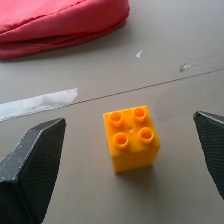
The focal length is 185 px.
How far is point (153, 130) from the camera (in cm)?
12.0
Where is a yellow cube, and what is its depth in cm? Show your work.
Pixel: (130, 138)
Edge pixels: (108, 143), (157, 133)
Size in the image = √((157 - 108)² + (143 - 133)²) = 50 px
Actual size ≈ 3.2 cm
Depth = focal length · actual size / size in the image = 185 · 3.2 / 50 = 11.8 cm
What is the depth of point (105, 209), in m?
0.129
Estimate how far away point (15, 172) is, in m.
0.057
